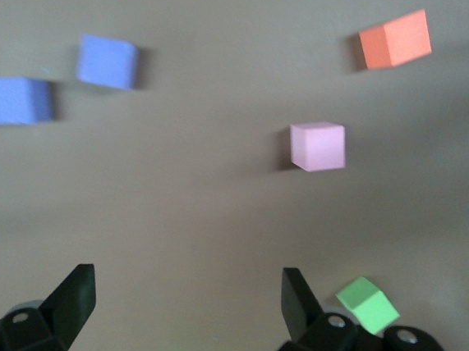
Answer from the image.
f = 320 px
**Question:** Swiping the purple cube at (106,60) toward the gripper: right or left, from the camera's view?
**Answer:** Right.

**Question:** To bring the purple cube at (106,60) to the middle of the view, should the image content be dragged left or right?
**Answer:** Right.

